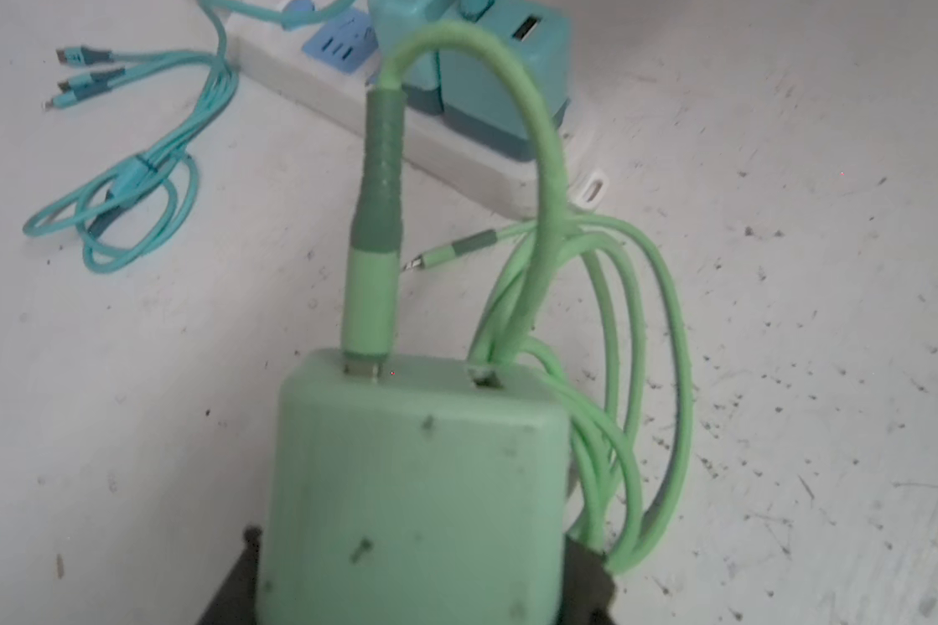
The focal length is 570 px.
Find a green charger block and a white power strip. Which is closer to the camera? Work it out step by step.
Green charger block: at (410, 581), depth: about 7.2 cm
White power strip: at (482, 173), depth: about 22.4 cm
Compare the depths: 7.2 < 22.4
Answer: green charger block
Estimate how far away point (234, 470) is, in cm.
20.5
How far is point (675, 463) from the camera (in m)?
0.179
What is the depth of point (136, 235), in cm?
26.9
